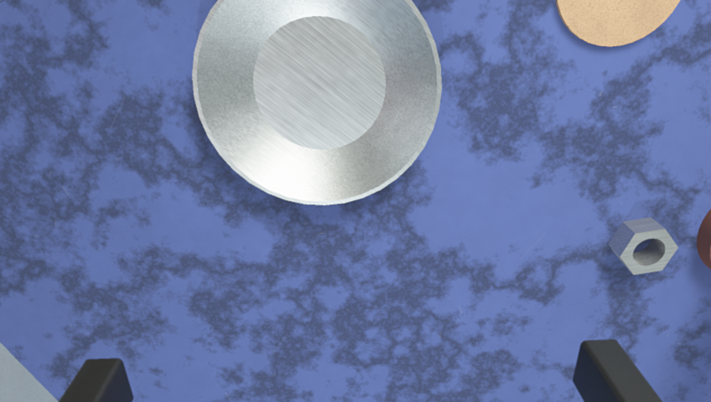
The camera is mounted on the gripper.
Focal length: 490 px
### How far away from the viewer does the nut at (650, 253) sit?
~39.8 cm.

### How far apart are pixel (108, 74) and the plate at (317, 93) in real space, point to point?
~15.1 cm.

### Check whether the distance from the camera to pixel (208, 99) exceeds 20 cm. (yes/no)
Yes.

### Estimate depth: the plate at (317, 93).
~35.1 cm.

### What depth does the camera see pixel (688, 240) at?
~40.2 cm.

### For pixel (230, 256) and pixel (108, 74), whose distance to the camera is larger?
Pixel (230, 256).

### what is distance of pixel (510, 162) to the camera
~37.6 cm.

